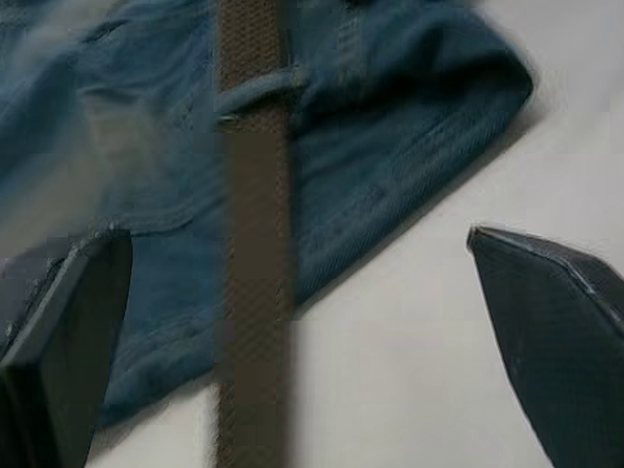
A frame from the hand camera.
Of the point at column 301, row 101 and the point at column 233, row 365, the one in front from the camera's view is the point at column 233, row 365.
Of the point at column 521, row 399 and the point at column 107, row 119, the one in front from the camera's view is the point at column 521, row 399.
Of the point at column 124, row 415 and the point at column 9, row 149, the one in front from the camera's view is the point at column 124, row 415.
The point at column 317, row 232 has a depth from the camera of 19 centimeters.
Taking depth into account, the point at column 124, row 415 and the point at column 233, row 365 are 5 centimeters apart.
